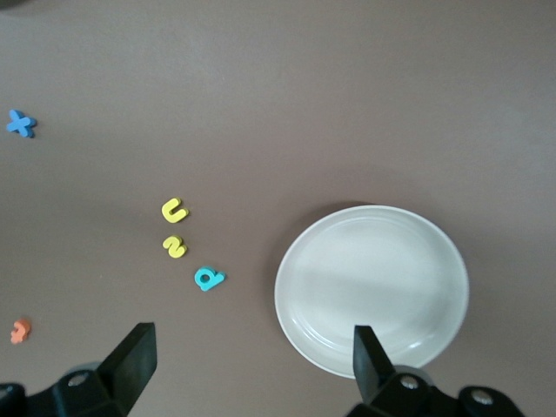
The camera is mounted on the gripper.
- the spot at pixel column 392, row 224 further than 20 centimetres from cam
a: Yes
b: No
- a: Yes
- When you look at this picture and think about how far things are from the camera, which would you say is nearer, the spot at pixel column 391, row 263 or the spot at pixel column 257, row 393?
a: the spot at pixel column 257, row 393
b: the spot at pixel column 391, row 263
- b: the spot at pixel column 391, row 263
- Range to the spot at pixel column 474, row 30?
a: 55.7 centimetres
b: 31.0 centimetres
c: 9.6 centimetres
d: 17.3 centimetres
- b: 31.0 centimetres
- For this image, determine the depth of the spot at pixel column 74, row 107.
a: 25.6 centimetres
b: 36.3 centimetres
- b: 36.3 centimetres
